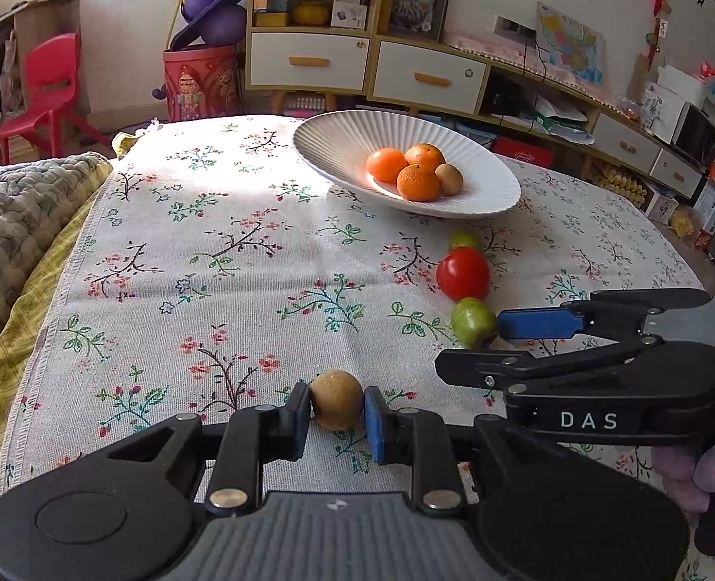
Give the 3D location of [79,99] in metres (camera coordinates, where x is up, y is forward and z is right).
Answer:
(0.869, 1.066, -1.192)

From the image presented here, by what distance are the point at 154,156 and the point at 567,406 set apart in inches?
14.47

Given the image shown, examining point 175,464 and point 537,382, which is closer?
point 175,464

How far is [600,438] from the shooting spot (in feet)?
0.28

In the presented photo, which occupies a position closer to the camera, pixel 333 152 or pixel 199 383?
pixel 199 383

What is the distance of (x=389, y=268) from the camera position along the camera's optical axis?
0.800 ft

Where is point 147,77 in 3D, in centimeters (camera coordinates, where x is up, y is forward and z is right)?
(87.6, 109.4, -82.3)

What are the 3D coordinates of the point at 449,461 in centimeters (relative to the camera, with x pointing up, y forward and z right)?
(-3.8, 7.3, 2.1)

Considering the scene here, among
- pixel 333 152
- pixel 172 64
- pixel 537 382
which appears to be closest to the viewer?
pixel 537 382

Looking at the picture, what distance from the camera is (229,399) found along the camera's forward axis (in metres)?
0.16

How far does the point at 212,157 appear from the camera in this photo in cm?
31.7

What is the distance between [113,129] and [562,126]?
1.81m

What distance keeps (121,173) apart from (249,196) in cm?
13.0

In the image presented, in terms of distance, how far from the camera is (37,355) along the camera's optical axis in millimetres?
144

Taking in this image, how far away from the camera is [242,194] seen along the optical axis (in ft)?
0.94

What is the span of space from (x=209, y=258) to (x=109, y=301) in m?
0.07

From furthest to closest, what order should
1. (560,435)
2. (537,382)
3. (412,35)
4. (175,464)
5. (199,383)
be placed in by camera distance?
(412,35) > (199,383) > (537,382) > (560,435) > (175,464)

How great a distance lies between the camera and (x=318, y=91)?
1031 mm

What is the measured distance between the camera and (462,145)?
1.192 feet

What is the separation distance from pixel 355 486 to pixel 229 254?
16.4cm

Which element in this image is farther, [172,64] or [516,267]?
[172,64]

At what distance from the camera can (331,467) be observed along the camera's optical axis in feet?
0.47

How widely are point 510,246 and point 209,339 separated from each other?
25.0cm
